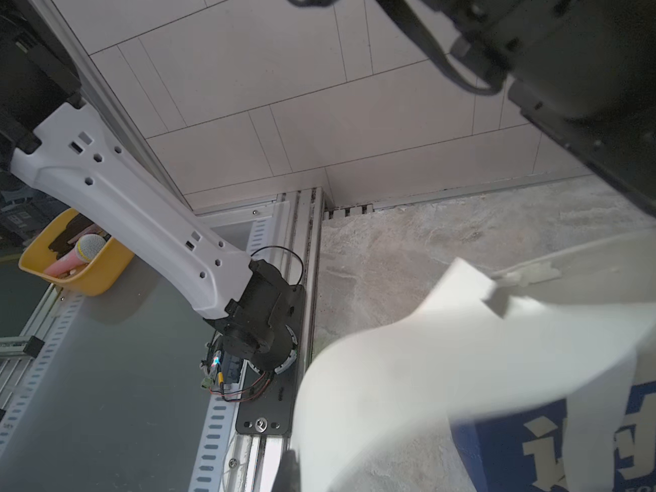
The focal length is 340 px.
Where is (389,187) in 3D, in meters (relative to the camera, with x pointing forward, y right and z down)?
(0.638, 0.108, -0.097)

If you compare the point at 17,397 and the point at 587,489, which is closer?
the point at 587,489

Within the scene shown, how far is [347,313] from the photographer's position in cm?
46.8

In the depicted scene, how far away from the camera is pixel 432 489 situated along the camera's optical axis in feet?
1.048

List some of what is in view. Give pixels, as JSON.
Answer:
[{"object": "sheet", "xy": [457, 365]}]

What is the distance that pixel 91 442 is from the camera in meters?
0.428

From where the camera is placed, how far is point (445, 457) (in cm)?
33.4

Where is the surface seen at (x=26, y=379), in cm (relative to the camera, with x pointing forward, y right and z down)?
(53.1, -52.4, 21.5)

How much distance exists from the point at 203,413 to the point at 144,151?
0.461 metres

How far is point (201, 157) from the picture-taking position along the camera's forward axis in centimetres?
62.4

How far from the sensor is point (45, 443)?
44.5 centimetres

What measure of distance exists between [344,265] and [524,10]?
432 millimetres

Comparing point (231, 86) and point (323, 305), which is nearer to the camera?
point (323, 305)

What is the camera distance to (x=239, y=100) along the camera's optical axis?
54.8 centimetres

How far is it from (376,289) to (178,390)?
1.015 ft

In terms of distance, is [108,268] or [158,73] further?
[108,268]

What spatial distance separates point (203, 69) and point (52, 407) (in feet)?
1.786

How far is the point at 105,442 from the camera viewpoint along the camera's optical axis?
1.393 ft
